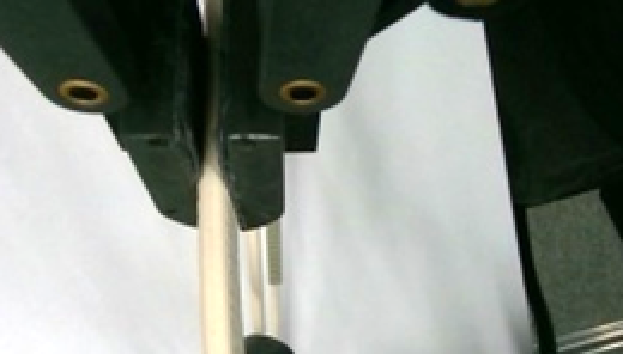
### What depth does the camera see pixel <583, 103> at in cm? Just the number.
35.2

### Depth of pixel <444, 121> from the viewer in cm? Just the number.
22.8

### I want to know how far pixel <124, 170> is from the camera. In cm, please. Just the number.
22.6

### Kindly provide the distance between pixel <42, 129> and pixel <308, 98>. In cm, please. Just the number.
17.6

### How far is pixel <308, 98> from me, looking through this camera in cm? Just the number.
7.2

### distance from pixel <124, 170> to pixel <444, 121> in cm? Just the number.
13.1

